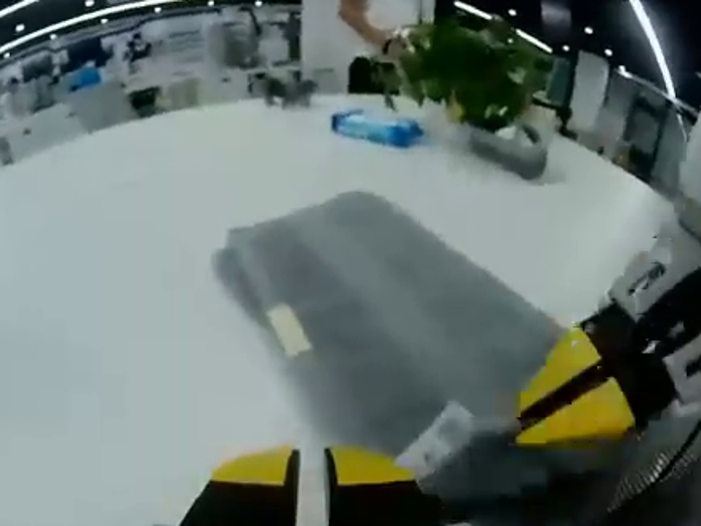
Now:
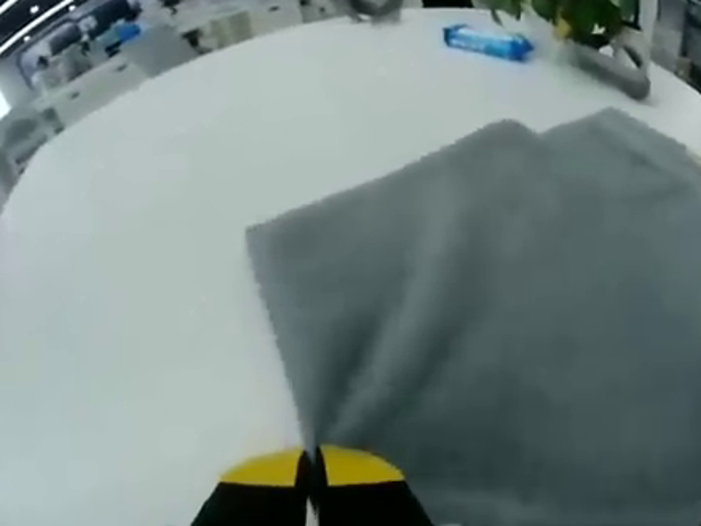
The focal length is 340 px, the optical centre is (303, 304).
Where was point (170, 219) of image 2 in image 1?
[23, 278]
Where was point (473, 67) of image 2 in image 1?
[341, 154]
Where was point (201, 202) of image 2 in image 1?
[47, 268]
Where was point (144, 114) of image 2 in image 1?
[54, 174]
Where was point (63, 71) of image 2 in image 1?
[26, 101]
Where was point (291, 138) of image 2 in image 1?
[131, 219]
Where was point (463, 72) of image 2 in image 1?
[327, 159]
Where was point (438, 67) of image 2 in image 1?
[304, 155]
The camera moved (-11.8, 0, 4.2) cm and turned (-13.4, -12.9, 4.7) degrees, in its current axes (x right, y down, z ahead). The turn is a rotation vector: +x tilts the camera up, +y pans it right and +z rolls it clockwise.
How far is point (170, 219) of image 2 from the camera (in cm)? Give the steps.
Same point in image 1: (23, 278)
Lens distortion: too large to triangulate
Estimated depth: about 27.7 cm
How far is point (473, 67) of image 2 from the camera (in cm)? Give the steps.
Same point in image 1: (341, 154)
Lens distortion: too large to triangulate
Estimated depth: about 38.2 cm
